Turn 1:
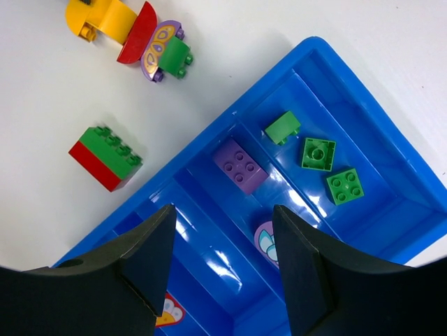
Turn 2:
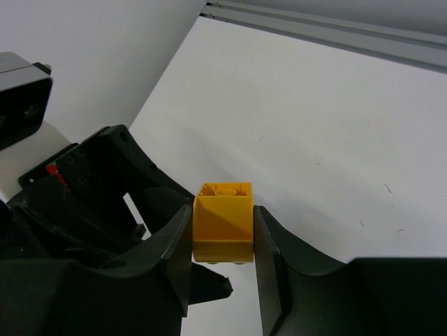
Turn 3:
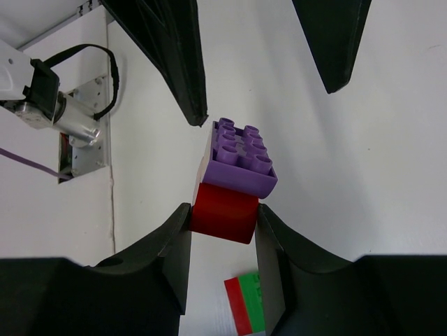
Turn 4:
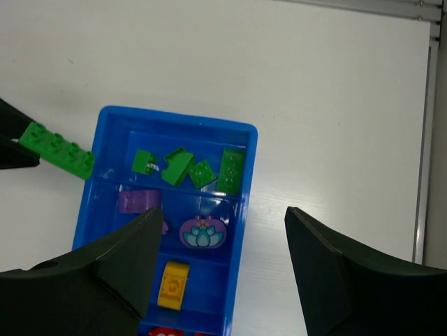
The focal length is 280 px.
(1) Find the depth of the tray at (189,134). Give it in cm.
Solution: 38.5 cm
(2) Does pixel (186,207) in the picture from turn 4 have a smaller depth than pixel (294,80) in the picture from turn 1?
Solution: No
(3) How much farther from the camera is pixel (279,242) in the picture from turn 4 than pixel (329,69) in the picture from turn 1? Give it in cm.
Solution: 17.7 cm
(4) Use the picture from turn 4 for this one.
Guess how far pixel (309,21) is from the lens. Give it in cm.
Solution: 44.0 cm
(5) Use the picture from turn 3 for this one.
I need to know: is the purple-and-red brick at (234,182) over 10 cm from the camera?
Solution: Yes
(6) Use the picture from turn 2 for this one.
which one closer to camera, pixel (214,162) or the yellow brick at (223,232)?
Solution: The yellow brick at (223,232)
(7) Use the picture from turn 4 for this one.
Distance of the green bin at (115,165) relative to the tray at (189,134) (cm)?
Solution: 11.1 cm
